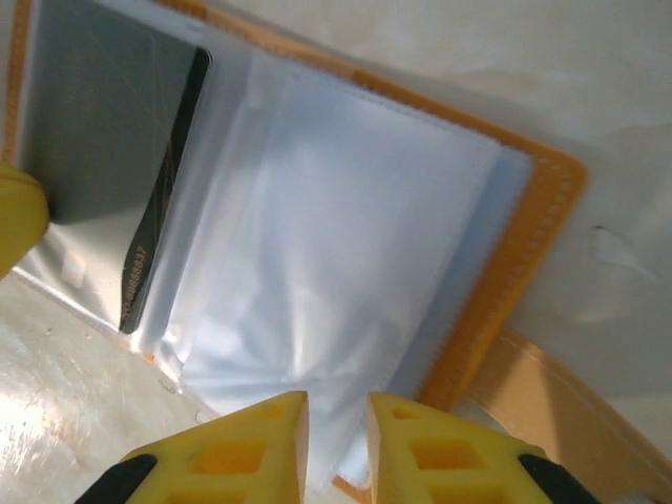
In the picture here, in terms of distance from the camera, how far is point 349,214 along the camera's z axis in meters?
0.100

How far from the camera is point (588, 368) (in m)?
0.098

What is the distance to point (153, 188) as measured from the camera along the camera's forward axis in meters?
0.112

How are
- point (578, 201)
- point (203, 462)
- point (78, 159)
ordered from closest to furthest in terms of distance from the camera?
1. point (203, 462)
2. point (578, 201)
3. point (78, 159)

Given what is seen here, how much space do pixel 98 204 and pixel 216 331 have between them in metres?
0.050

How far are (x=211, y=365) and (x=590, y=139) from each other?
0.369ft

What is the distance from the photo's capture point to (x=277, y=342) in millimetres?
110

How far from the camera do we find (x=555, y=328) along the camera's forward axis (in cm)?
9.9

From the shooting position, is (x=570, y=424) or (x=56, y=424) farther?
(x=56, y=424)

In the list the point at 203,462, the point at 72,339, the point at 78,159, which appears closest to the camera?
the point at 203,462

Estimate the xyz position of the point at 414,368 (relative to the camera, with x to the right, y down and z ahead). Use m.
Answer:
(0.020, 0.028, 0.104)

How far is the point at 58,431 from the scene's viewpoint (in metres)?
0.151

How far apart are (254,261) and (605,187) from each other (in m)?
0.085

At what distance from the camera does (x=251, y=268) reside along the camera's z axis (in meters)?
0.109

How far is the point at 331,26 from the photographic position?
0.341 feet

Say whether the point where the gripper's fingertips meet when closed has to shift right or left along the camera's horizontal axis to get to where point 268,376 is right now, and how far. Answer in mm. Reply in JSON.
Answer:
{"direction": "left", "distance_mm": 19}

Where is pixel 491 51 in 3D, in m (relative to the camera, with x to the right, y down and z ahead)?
(0.036, -0.047, 0.095)

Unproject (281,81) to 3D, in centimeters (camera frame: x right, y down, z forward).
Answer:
(-1.3, -4.2, 9.8)

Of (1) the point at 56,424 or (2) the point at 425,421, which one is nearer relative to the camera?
(2) the point at 425,421

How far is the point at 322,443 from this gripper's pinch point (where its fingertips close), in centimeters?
2.4

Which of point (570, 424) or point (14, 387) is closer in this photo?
point (570, 424)

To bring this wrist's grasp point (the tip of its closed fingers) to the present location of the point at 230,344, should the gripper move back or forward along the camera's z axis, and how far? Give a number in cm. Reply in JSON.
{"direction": "forward", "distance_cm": 2.1}

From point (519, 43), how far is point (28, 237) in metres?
0.140

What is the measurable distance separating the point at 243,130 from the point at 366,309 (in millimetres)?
54

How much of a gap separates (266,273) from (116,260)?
0.157 feet

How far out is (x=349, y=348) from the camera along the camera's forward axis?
0.105 m

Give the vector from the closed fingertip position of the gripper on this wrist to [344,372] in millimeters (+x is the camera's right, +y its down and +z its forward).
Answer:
(2, -5, 13)
